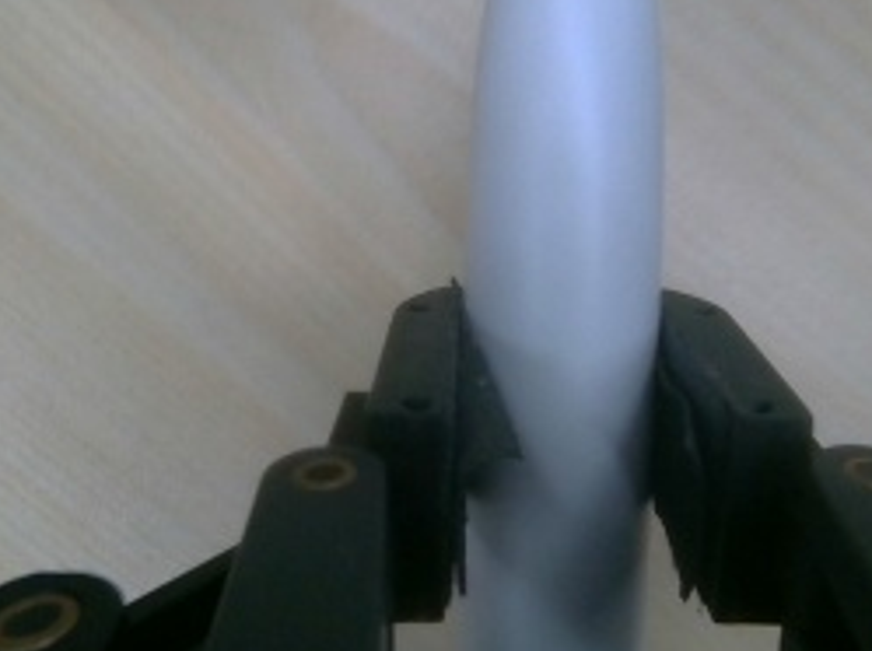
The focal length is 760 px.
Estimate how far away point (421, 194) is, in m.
0.150
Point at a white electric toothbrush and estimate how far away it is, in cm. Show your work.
Location: (565, 194)
Edge pixels: (467, 297), (660, 297)
Apparent size = 660 - 467 = 193 px
Physical size ≈ 2.3 cm
Distance from the camera = focal length × physical size / apparent size = 760 × 2.3 / 193 = 9.1 cm
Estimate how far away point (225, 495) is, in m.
0.151
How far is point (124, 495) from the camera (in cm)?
15.0
